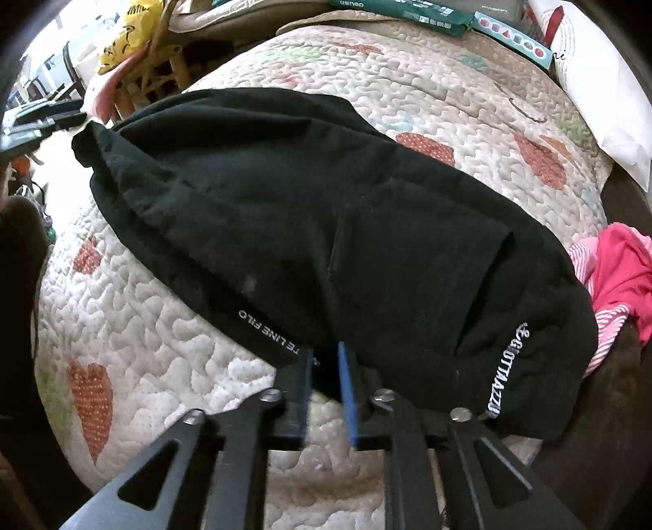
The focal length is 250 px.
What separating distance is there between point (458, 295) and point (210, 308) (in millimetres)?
137

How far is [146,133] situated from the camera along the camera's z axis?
0.164 meters

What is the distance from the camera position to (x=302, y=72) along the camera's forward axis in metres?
0.233

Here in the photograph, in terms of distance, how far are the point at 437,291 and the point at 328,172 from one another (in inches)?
4.10

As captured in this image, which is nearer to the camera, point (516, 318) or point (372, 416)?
point (372, 416)

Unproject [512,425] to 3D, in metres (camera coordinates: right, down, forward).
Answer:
(0.105, 0.080, 0.090)

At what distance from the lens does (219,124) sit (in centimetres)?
16.9

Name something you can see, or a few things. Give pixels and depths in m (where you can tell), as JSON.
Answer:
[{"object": "quilted bedspread", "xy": [155, 367], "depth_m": 0.122}, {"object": "pink striped garment", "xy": [619, 277]}, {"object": "white pillow", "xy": [602, 102]}]

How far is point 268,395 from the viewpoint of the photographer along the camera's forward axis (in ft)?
0.252

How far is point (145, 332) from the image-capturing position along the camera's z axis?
0.130 meters

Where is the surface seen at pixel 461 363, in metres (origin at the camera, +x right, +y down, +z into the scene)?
(0.073, 0.044, 0.112)

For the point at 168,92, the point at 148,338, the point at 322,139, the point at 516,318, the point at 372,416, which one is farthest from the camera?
the point at 168,92

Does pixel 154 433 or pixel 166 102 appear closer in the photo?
pixel 154 433

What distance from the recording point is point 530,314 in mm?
98

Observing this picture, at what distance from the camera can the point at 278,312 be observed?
0.431 ft

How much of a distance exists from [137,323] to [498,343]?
21.8 centimetres

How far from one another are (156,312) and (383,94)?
312mm

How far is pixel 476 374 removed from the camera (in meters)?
0.106
